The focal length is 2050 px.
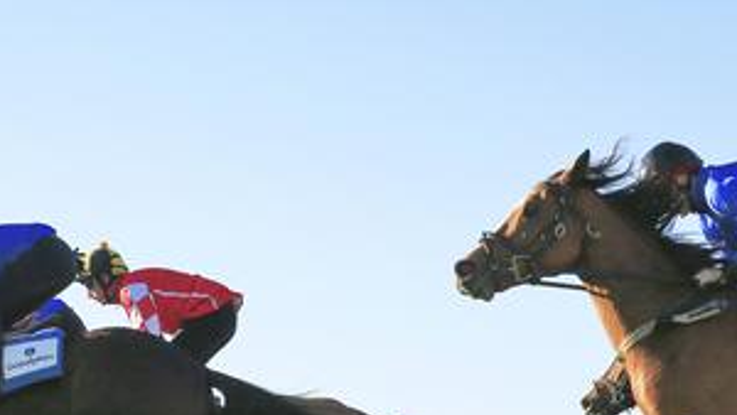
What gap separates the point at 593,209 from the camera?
952 centimetres

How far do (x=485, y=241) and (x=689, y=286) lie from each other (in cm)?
95

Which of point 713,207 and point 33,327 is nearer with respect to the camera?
point 713,207

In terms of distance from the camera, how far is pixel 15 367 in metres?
10.6

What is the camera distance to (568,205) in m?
9.49

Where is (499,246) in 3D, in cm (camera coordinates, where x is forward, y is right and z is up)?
(938, 60, -18)

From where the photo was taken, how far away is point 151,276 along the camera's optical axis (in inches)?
481

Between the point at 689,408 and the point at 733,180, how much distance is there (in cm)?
114

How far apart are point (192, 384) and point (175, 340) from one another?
159 centimetres

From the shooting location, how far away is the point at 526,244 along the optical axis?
9393mm

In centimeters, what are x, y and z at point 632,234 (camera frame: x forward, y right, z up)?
(949, 122, -13)

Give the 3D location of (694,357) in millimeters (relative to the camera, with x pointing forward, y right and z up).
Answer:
(8890, 1413, -651)

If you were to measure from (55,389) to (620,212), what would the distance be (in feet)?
10.2

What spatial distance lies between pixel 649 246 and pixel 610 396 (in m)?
3.15

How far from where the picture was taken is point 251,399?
11.0 meters

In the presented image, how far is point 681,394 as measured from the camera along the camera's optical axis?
346 inches

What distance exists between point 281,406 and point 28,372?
1404 millimetres

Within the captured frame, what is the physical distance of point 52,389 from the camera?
10.6 m

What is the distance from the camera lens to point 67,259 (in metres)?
11.2
